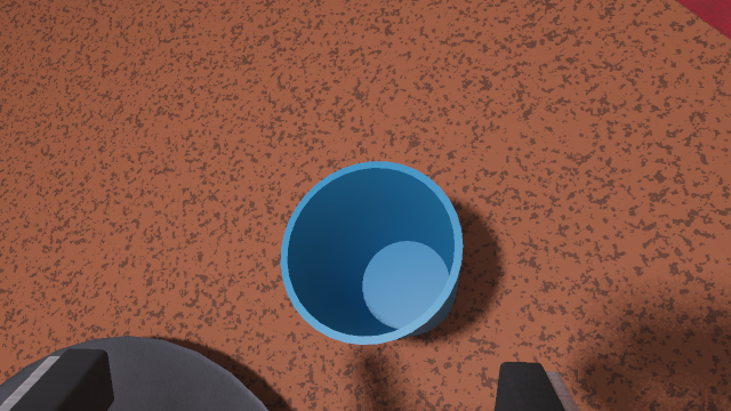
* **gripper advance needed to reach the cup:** 6.3 in.
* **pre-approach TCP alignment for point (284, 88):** Left: 1.6 in; up: 1.5 in.
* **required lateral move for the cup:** Right.
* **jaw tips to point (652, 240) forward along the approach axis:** 5.3 in.
